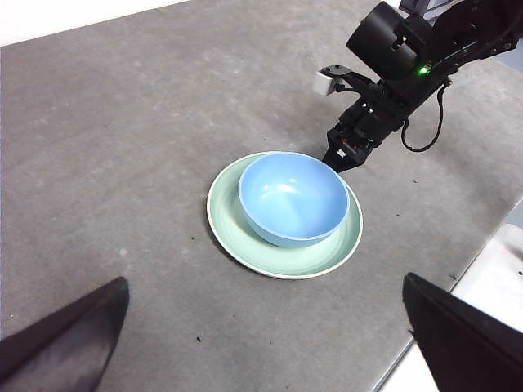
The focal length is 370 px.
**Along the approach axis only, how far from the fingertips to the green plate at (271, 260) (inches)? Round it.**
11 inches

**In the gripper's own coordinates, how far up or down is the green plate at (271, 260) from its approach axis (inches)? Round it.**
down by 6 inches

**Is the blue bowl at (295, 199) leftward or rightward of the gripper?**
right

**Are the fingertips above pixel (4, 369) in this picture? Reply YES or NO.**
YES

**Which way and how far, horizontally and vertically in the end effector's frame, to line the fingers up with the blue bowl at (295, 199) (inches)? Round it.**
right by 1 inch / down by 4 inches

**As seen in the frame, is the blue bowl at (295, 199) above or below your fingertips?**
above

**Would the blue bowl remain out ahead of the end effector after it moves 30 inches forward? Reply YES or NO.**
NO

